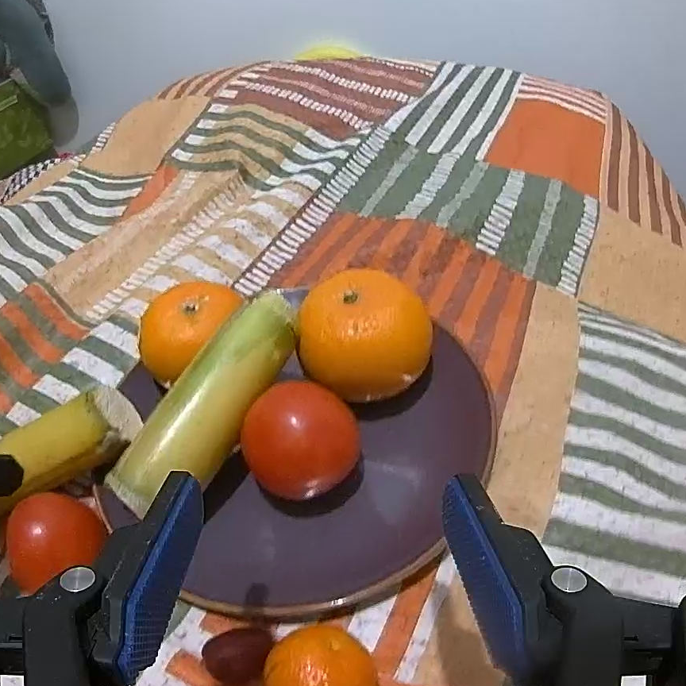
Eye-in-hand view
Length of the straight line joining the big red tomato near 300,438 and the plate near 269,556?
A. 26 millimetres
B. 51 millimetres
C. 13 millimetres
B. 51 millimetres
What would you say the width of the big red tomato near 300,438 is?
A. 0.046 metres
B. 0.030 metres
A. 0.046 metres
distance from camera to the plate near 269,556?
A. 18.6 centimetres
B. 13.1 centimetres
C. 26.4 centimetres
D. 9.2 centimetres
A. 18.6 centimetres
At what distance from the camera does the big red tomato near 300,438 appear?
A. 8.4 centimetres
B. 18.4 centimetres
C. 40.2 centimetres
B. 18.4 centimetres
